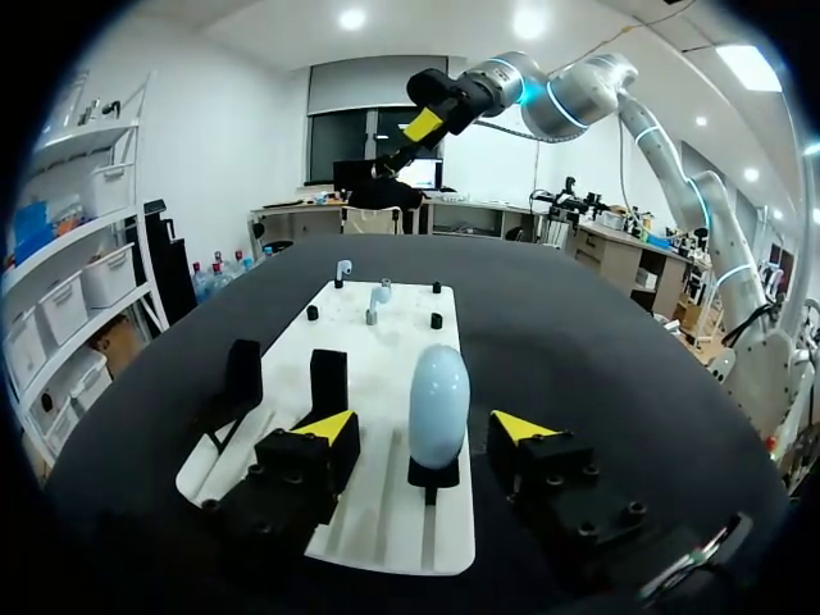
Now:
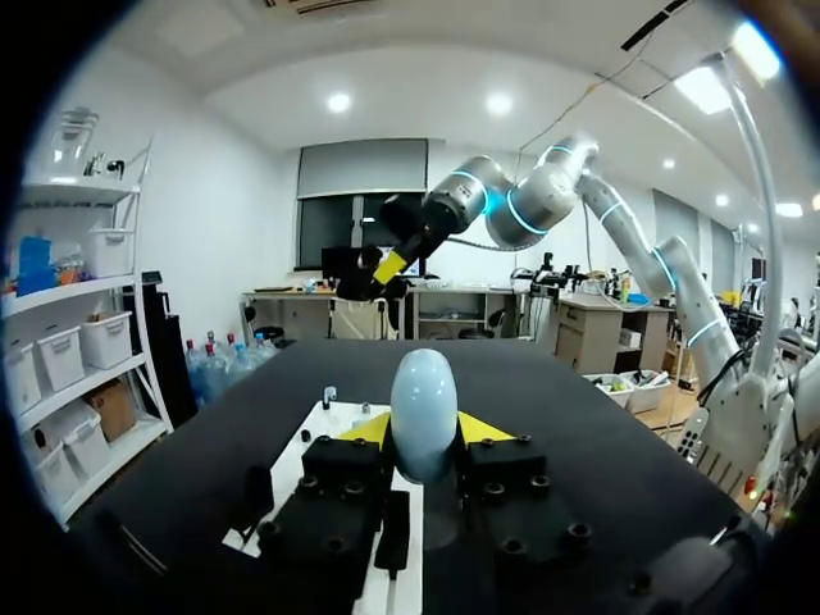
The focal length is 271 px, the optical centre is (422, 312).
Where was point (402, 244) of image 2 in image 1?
[436, 105]
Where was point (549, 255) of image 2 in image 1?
[571, 180]
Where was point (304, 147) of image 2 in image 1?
[314, 66]
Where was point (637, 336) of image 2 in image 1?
[653, 278]
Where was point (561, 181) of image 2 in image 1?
[605, 80]
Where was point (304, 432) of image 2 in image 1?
[311, 308]
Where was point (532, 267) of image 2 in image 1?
[552, 190]
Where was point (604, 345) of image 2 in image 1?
[620, 278]
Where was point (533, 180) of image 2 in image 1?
[576, 71]
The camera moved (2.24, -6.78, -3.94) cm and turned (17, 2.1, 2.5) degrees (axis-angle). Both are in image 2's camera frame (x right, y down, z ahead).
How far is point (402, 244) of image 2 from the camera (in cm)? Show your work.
Match in image 1: (436, 105)
Lens distortion: too large to triangulate
Depth ≈ 34.6 cm
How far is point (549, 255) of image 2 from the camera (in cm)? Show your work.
Match in image 1: (571, 180)
Lens distortion: too large to triangulate
Depth ≈ 203.4 cm
